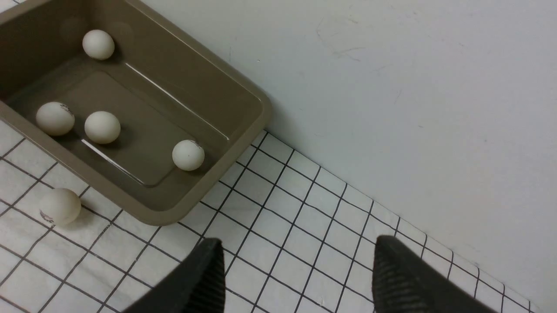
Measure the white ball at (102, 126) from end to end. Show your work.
True size ≈ 4.0 cm
Edges: (102, 111), (102, 144)
Size in the image = 144 − 111 = 33 px
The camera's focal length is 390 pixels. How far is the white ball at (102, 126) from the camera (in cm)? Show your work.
Distance = focal length × true size / size in the image = 390 × 4.0 / 33 = 47.3 cm
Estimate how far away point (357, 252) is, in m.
0.545
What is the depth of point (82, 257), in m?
0.430
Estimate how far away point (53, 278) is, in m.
0.412
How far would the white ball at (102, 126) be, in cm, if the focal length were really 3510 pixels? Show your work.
Distance = focal length × true size / size in the image = 3510 × 4.0 / 33 = 425.5 cm
